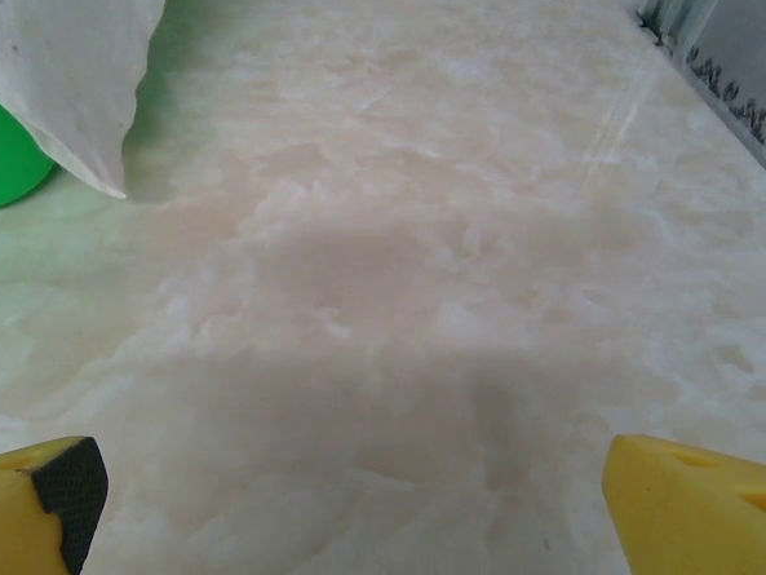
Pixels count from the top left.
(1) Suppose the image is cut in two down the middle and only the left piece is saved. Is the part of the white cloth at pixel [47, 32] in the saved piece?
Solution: yes
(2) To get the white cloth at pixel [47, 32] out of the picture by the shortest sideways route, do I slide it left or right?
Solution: left
